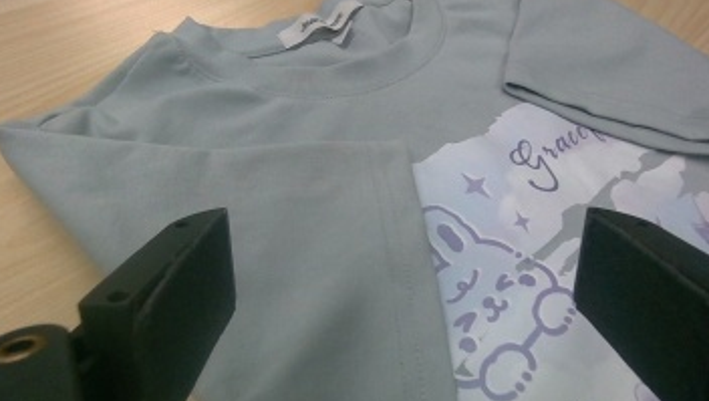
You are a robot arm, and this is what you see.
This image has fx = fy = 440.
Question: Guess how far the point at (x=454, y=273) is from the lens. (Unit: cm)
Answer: 17.0

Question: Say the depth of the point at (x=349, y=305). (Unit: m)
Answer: 0.159

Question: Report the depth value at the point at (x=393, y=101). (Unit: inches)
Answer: 8.6

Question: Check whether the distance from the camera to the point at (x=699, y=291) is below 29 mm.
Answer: no

